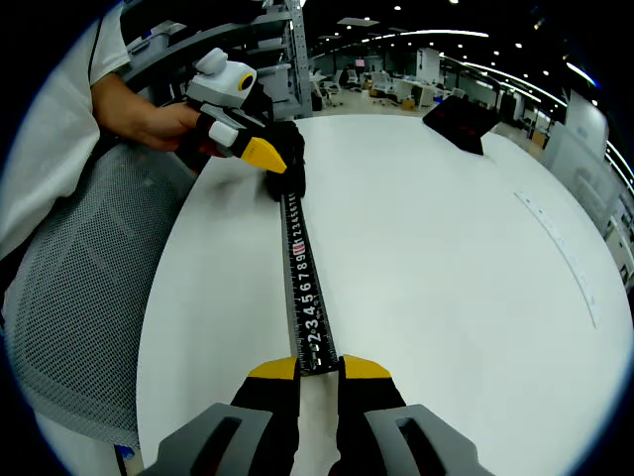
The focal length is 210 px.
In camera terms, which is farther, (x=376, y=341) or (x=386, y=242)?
(x=386, y=242)

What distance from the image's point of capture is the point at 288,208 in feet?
0.718

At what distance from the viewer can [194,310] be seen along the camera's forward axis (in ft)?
0.523

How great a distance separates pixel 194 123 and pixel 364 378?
11.04 inches

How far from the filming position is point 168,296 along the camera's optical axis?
169 millimetres

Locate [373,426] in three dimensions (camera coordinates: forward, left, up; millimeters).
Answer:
(45, -16, -52)

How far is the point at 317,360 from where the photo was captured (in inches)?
4.33

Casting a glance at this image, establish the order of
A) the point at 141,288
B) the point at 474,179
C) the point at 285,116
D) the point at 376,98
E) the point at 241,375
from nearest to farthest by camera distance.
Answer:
the point at 241,375 < the point at 141,288 < the point at 474,179 < the point at 285,116 < the point at 376,98

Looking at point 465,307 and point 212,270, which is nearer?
point 465,307

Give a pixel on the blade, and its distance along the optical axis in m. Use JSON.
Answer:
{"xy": [303, 288], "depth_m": 0.156}

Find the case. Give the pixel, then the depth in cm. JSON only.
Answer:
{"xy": [288, 167], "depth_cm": 21.6}

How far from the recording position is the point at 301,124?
459mm

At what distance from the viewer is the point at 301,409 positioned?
0.112 metres

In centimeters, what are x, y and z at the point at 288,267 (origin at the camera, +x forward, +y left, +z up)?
(17.7, 2.7, -1.3)

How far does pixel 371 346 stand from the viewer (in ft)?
0.449

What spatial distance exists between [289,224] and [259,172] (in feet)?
0.504

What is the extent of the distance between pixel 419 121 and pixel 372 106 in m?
3.413

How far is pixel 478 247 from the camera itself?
7.25 inches

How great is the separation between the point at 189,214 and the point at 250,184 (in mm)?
98
